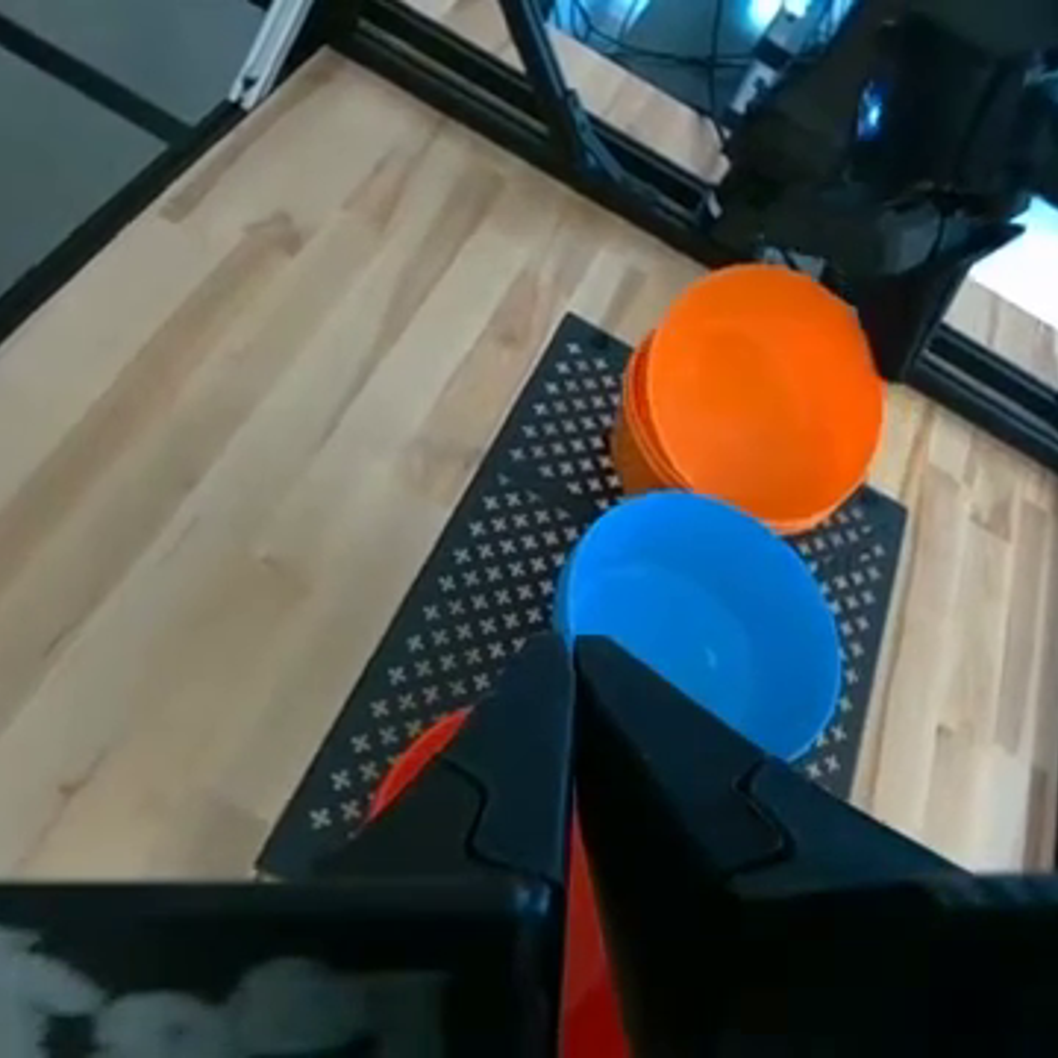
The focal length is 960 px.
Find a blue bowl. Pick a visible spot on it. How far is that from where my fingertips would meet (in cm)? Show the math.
Where the fingertips would meet: at (595, 690), depth ≈ 10.9 cm
Blue bowl: at (686, 583), depth ≈ 42.5 cm
Ahead = object depth − fingertip depth = 42.5 − 10.9 = 31.6 cm
Right of the fingertips ≈ 7.1 cm
Down from the fingertips ≈ 0.7 cm
Distance = √(ahead² + right² + down²) = √(31.6² + 7.1² + 0.7²) = 32.4 cm
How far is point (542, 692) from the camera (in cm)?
8.9
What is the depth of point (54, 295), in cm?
57.7
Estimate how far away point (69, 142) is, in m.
1.715
